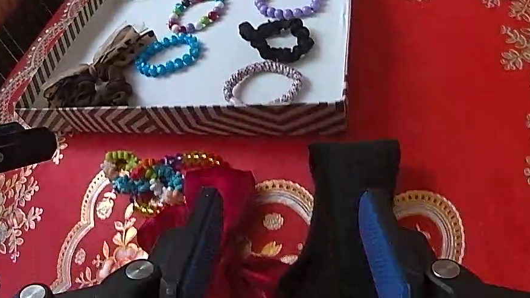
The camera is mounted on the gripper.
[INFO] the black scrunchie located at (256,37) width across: 5cm.
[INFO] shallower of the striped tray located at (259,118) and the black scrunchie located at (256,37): The striped tray.
